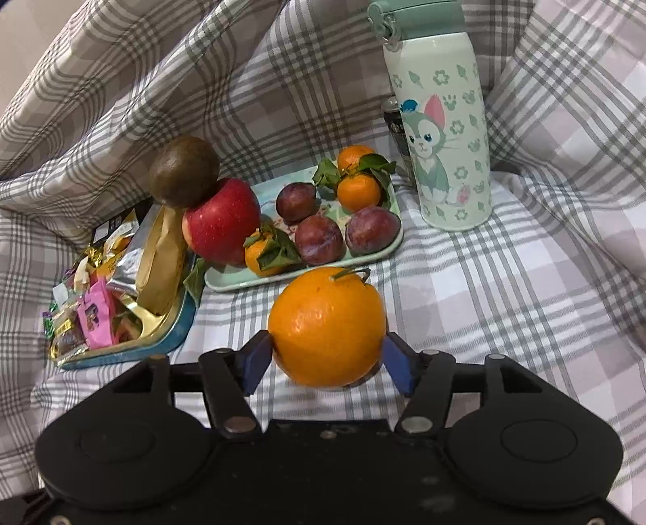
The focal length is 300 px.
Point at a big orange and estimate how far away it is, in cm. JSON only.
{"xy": [327, 323], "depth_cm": 12.9}
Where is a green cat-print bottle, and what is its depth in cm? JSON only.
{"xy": [440, 121], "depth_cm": 17.1}
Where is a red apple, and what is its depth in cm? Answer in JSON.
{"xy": [222, 220], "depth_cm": 23.2}
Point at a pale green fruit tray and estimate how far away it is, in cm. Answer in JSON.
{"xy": [226, 281], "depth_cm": 27.1}
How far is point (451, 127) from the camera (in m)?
0.172
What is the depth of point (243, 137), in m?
0.284
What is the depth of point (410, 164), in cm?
26.0
